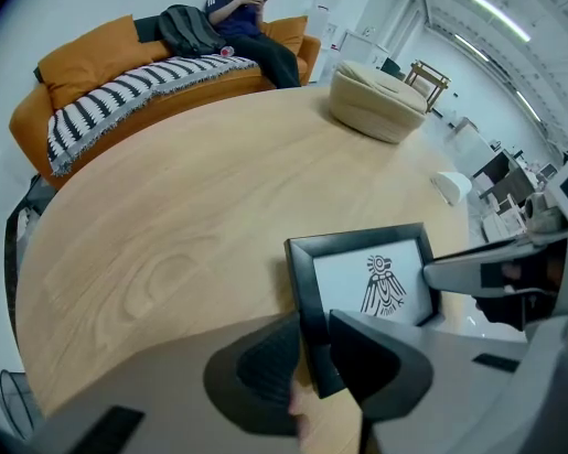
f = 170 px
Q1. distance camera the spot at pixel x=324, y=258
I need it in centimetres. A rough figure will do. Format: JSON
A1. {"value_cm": 12}

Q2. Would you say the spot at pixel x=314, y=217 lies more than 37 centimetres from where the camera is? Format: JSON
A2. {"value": false}

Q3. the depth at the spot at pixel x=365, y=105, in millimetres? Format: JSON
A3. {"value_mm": 227}

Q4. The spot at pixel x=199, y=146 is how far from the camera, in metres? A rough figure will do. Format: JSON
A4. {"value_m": 0.18}

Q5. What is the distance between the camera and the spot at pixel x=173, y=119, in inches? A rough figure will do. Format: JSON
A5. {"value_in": 8}

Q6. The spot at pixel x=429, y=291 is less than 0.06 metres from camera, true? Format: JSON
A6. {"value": false}

